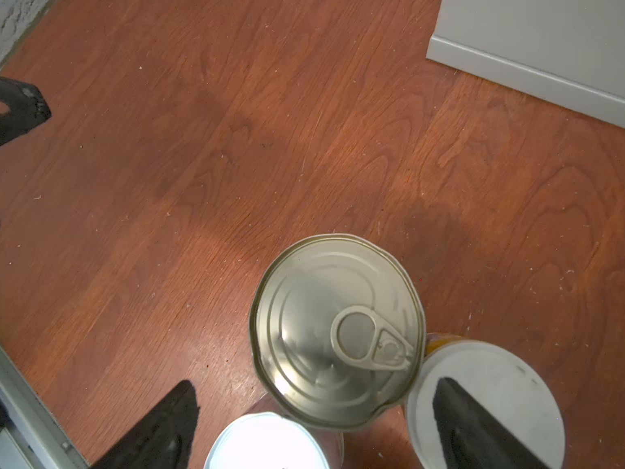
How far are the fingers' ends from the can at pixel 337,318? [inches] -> roughly 1.2in
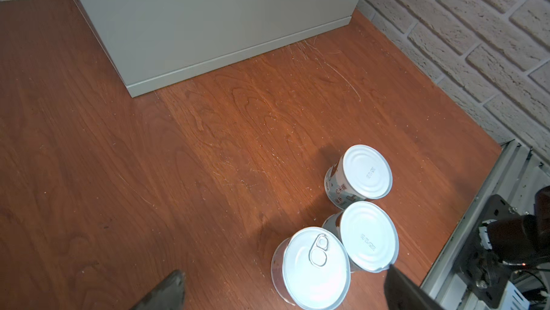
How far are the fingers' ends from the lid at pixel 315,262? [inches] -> roughly 5.2in
